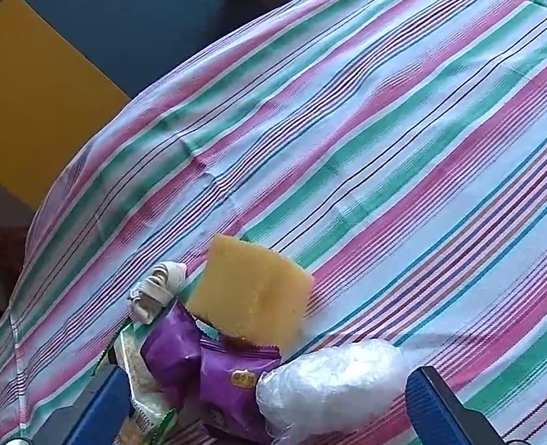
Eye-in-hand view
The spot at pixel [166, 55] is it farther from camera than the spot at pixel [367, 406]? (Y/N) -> Y
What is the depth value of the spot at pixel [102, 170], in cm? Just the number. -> 38.0
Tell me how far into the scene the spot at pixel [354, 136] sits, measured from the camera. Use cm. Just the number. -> 27.2
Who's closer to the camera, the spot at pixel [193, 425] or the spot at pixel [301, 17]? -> spot at pixel [193, 425]
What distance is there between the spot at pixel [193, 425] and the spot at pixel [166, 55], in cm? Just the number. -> 78.4
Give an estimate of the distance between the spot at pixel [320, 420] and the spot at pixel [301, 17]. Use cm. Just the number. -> 38.6
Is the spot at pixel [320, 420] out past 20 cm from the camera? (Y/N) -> N
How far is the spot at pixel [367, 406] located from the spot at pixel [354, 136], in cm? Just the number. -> 18.7
